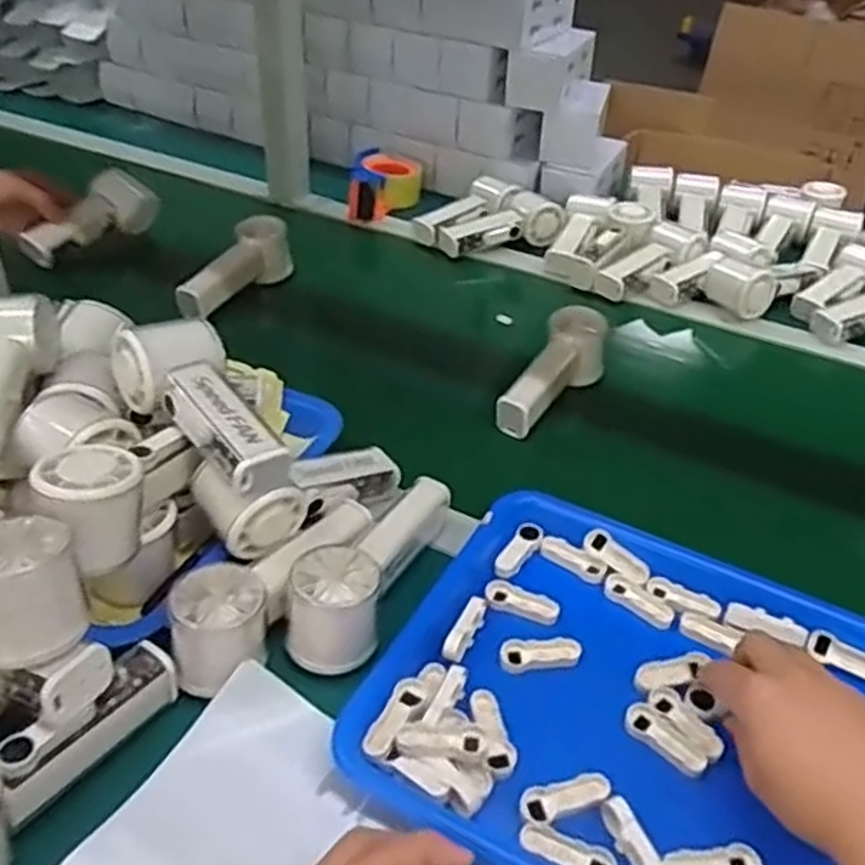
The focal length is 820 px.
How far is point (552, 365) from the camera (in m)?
0.724
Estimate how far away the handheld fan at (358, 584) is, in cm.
54.7
